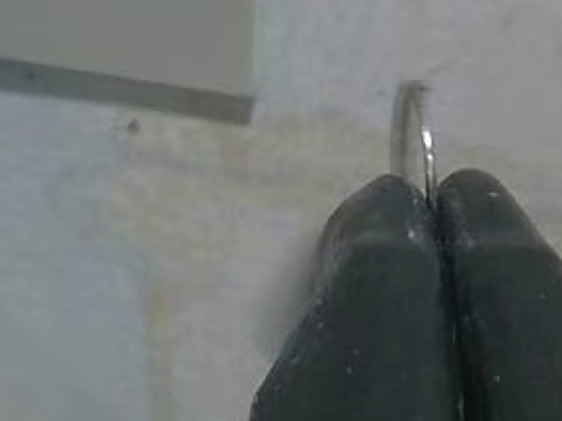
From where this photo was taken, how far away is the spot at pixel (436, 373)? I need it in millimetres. 63 mm
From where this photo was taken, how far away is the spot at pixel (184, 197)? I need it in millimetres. 212 mm
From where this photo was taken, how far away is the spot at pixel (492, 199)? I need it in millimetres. 85 mm
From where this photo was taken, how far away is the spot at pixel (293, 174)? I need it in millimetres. 196 mm
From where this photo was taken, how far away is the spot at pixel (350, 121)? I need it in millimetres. 184 mm
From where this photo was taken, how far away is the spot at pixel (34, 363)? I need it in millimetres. 264 mm
